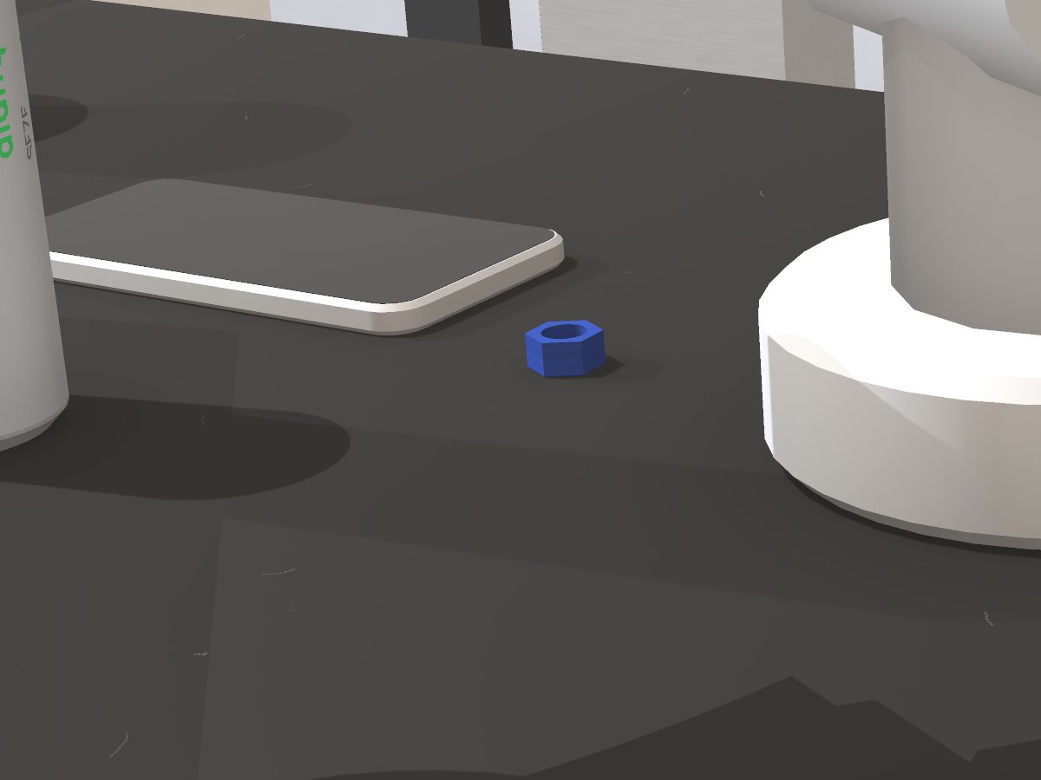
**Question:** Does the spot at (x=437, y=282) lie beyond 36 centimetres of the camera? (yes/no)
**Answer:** yes

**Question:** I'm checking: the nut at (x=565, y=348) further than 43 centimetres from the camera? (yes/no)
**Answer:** yes

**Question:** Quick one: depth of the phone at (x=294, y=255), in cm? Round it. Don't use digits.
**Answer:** seventy-five centimetres

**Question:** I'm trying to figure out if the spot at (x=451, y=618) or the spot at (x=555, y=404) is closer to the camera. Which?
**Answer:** the spot at (x=451, y=618)

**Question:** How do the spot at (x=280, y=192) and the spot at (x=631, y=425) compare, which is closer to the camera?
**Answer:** the spot at (x=631, y=425)

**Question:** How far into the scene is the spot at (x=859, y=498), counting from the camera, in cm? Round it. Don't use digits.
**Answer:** fifty-six centimetres

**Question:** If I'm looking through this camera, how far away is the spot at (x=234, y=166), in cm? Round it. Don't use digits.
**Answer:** eighty-eight centimetres

